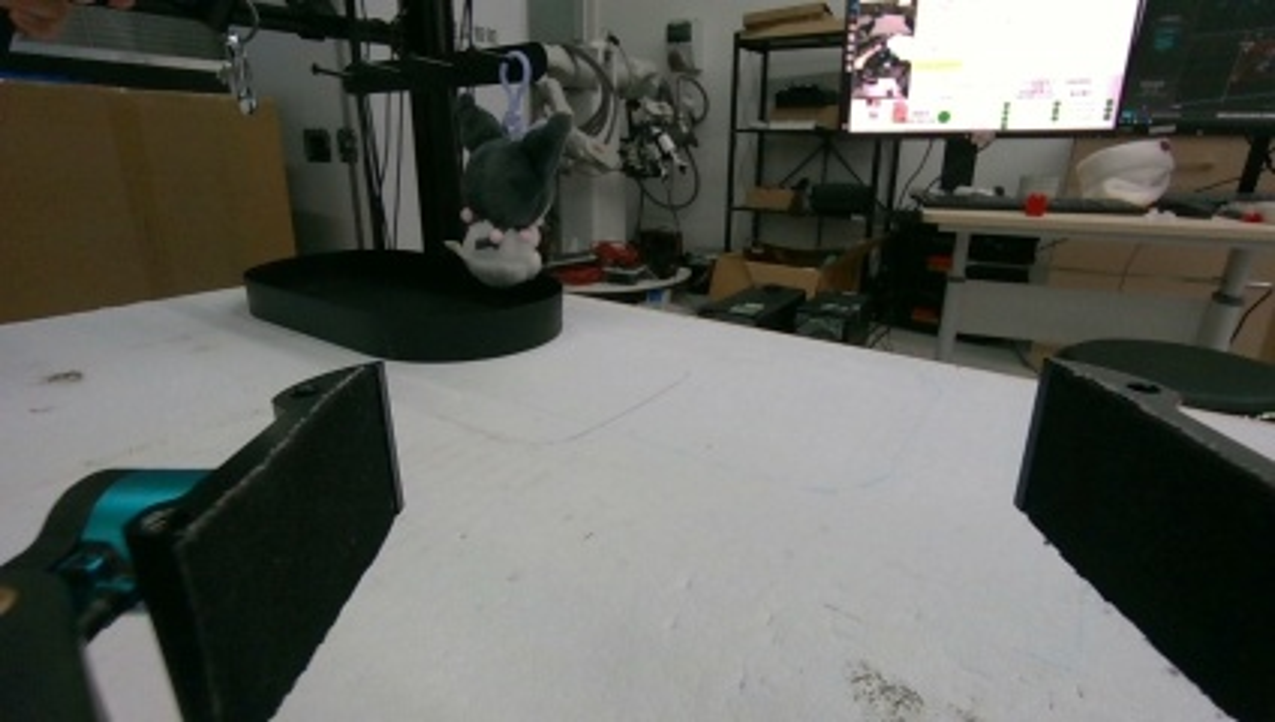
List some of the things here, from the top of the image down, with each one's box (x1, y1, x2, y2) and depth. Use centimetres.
computer monitor: [839, 0, 1140, 138], 156.0 cm
computer monitor: [1119, 0, 1275, 135], 139.1 cm
black metal shelf: [725, 33, 899, 253], 316.4 cm
cardboard box: [0, 81, 295, 322], 162.1 cm
gray plush toy: [445, 93, 571, 286], 45.6 cm
cardboard box: [767, 105, 839, 129], 297.0 cm
cardboard box: [746, 187, 803, 214], 312.7 cm
white desk: [923, 211, 1275, 361], 174.5 cm
cardboard box: [710, 241, 878, 301], 253.9 cm
black oval tray: [244, 250, 562, 361], 54.3 cm
white desk: [0, 292, 1215, 722], 24.9 cm
black stool: [1058, 340, 1275, 415], 94.7 cm

